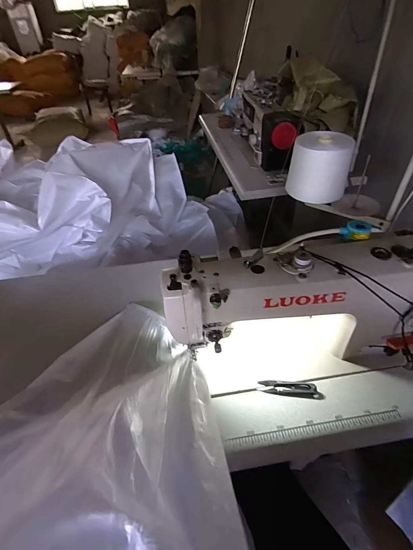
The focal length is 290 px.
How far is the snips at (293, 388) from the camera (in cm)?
51.6
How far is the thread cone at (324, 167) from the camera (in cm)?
82.7
